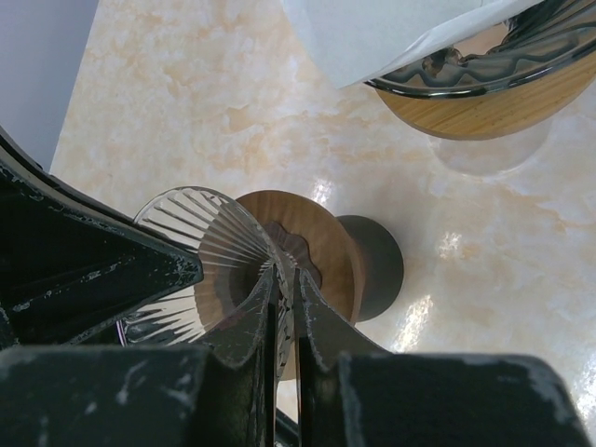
* **camera range to the white paper coffee filter @ [390, 27]:** 84mm
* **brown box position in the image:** Not in view
